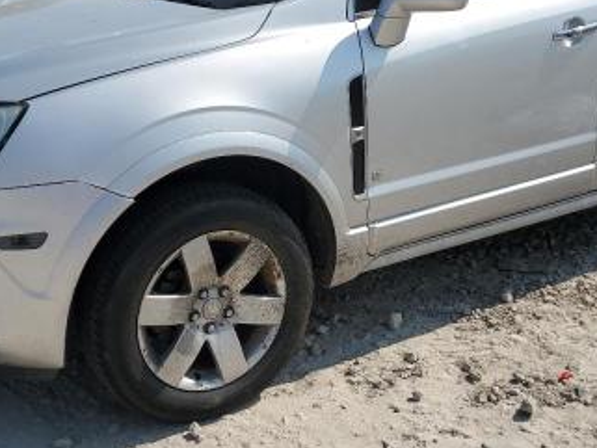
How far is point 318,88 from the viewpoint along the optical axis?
3.23 metres

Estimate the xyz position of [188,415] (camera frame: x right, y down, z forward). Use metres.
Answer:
(-0.34, 0.59, 3.24)

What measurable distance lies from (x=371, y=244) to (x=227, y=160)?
0.63 metres

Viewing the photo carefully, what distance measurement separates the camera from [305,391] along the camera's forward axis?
3.51m

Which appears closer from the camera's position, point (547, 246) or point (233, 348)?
point (233, 348)

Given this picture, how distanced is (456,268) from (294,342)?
1246 mm

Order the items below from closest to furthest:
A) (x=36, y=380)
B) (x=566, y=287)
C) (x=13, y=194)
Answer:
(x=13, y=194), (x=36, y=380), (x=566, y=287)

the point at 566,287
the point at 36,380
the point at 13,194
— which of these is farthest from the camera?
the point at 566,287

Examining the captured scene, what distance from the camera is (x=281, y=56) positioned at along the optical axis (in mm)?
3188

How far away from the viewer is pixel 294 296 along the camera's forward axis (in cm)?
333

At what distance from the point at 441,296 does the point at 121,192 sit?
172cm

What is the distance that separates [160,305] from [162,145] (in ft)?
1.58

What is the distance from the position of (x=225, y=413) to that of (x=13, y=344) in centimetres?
74

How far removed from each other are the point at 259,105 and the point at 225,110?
0.39ft

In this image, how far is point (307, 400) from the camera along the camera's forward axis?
11.3 ft

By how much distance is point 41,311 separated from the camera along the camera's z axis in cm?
292

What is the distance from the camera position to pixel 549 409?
133 inches

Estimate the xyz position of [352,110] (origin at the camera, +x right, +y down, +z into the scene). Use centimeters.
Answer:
(17, -36, 331)

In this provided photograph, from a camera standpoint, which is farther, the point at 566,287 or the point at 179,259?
the point at 566,287

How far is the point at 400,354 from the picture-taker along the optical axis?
12.3 feet

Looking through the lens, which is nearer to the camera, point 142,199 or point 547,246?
point 142,199

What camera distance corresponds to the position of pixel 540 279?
14.2ft

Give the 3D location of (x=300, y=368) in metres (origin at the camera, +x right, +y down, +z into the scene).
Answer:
(0.01, 0.50, 3.66)
